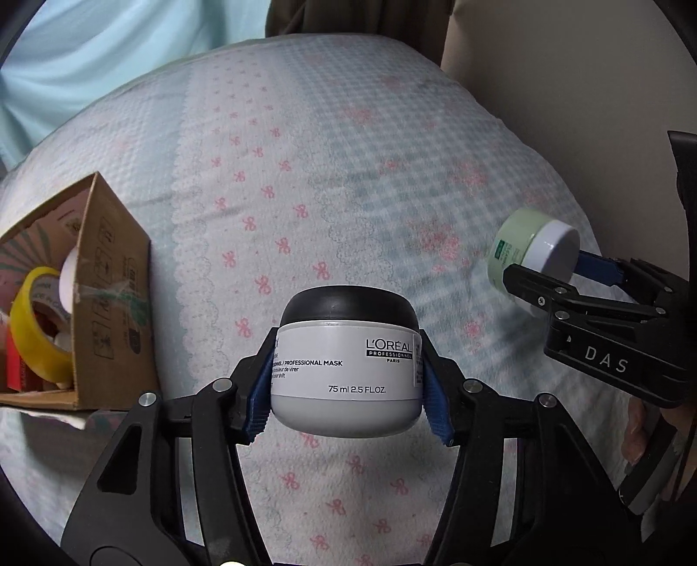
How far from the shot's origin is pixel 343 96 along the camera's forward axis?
323 mm

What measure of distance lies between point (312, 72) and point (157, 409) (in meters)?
0.468

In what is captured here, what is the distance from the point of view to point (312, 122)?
0.291 m

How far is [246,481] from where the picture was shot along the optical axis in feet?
0.446

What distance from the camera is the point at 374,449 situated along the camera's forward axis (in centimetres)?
15.7

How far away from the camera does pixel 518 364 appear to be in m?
0.186

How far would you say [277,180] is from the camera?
0.249m

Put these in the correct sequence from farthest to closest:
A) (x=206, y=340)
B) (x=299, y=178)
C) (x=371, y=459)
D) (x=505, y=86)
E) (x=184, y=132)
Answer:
(x=505, y=86)
(x=184, y=132)
(x=299, y=178)
(x=206, y=340)
(x=371, y=459)

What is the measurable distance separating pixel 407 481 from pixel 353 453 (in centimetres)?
4.7

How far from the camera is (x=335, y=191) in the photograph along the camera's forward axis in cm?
25.0

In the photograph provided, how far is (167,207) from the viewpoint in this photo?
226 millimetres

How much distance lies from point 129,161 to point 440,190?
0.396 metres

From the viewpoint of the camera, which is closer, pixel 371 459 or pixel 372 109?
pixel 371 459

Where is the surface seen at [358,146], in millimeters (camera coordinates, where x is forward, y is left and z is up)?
(278, -11, 134)

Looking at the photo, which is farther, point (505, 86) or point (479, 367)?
point (505, 86)

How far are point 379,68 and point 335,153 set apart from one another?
0.261m

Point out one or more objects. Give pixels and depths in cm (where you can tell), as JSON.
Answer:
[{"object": "yellow tape roll", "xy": [35, 321]}, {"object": "cardboard box", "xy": [110, 300]}, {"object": "green jar", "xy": [533, 248], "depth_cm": 13.4}]

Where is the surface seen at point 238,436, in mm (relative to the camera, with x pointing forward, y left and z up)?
(61, 32, -49)
